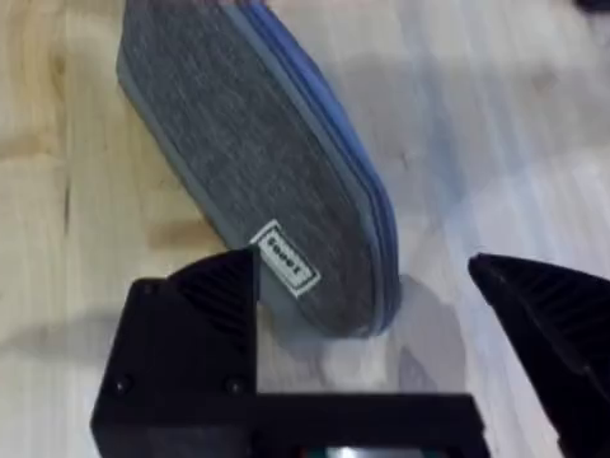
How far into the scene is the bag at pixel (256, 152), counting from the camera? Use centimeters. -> 21.2cm
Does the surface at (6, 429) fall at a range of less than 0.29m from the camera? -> yep
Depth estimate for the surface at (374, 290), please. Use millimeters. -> 201mm
